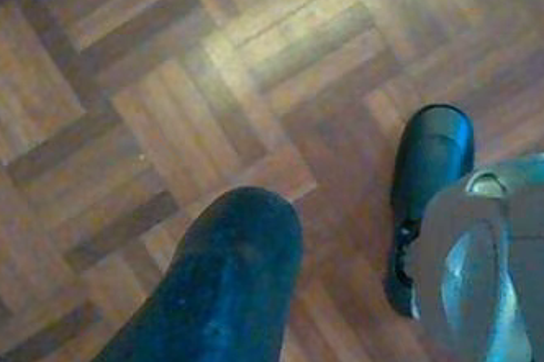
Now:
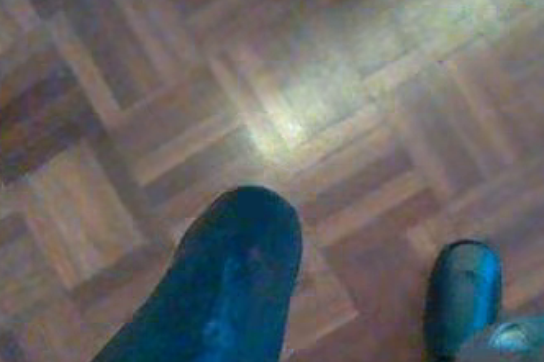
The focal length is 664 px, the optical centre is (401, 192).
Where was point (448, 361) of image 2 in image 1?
[414, 224]
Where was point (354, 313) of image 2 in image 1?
[313, 184]
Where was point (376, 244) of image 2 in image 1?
[335, 111]
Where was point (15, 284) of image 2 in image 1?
out of view
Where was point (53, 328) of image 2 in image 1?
out of view
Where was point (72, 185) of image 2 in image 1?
[2, 52]
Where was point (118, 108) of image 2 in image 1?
out of view
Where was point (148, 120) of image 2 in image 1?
out of view
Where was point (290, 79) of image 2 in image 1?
out of view
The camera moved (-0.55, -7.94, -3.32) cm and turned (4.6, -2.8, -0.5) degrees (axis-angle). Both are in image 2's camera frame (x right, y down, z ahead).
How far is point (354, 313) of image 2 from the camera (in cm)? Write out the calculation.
Match in image 1: (313, 184)
Lens distortion: small
With the camera's turn undone = (313, 184) rotated by (-4.6, 2.8, 0.5) degrees = (346, 237)
Shift in y = 237 - 313 = -76 px
Pixels from centre = 237 - 192 = 45 px
Depth = (focal length × move down - pixels from centre × move ahead) / shift = (664 × (-7.94) - 45 × (-3.32)) / (-76) = (-5272.16 - (-149.4)) / (-76) = -5122.76 / (-76) = 67.4 cm
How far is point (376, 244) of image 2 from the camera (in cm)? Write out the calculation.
Match in image 1: (335, 111)
Lens distortion: small
With the camera's turn undone = (335, 111) rotated by (-4.6, 2.8, 0.5) degrees = (368, 164)
Shift in y = 164 - 244 = -80 px
Pixels from centre = 164 - 192 = -28 px
Depth = (focal length × move down - pixels from centre × move ahead) / shift = (664 × (-7.94) - (-28) × (-3.32)) / (-80) = (-5272.16 - 92.96) / (-80) = -5365.12 / (-80) = 67.1 cm
